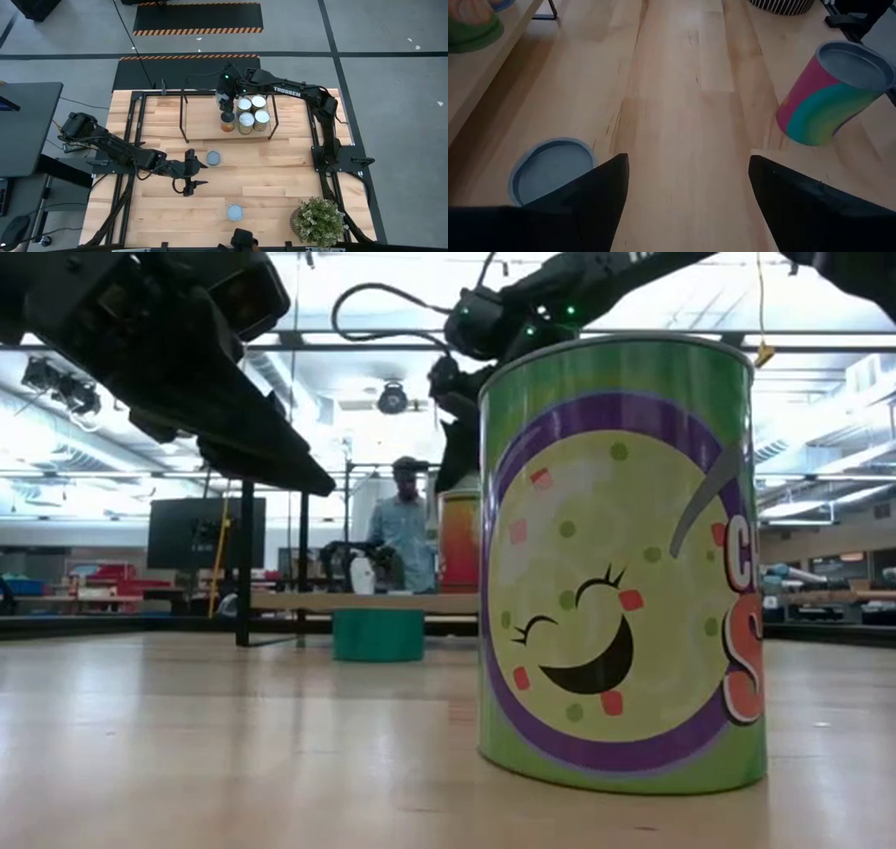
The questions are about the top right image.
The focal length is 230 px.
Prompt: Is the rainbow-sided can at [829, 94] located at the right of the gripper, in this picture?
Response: Yes.

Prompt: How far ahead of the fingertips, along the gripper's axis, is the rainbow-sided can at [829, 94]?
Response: 0.089 m ahead.

